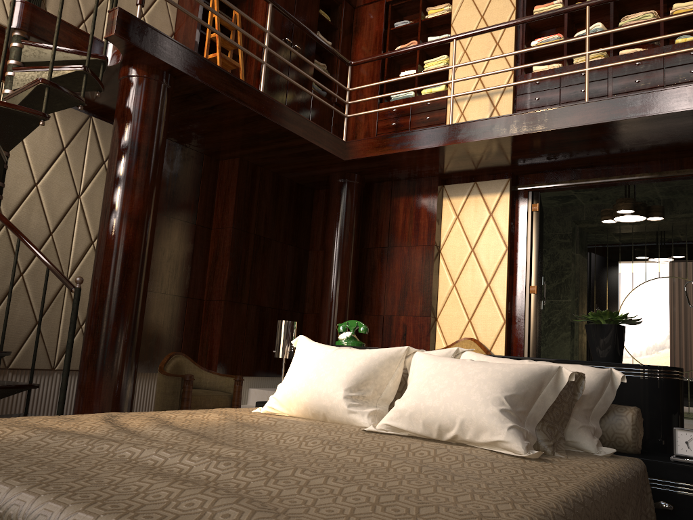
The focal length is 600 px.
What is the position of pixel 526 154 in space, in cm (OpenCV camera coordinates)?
(135, -80, 451)

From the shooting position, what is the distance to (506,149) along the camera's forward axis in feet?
14.6

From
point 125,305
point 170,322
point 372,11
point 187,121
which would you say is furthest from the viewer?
point 372,11

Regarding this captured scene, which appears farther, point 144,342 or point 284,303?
point 284,303

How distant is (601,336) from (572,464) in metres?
0.88

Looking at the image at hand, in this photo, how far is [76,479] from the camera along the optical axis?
1.01m

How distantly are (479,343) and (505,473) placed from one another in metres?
3.44

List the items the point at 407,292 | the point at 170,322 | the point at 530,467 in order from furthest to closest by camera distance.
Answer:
the point at 407,292, the point at 170,322, the point at 530,467

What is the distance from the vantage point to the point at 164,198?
15.5 feet

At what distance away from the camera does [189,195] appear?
4.94 metres

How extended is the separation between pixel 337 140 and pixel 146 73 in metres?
1.77

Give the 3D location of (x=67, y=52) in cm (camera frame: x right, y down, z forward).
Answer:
(-154, -114, 331)

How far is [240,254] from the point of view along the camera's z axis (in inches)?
199

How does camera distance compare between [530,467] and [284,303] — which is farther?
[284,303]

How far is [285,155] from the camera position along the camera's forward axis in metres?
4.96

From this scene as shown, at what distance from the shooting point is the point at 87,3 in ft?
13.8

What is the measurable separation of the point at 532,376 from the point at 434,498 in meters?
0.80

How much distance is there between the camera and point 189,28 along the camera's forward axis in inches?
187

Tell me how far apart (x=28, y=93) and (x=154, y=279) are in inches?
74.8

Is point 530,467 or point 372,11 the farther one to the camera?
point 372,11

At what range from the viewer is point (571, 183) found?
4744 millimetres

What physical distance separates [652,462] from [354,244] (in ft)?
11.7

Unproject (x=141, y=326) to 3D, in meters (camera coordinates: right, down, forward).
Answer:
(-1.17, 0.38, 3.43)
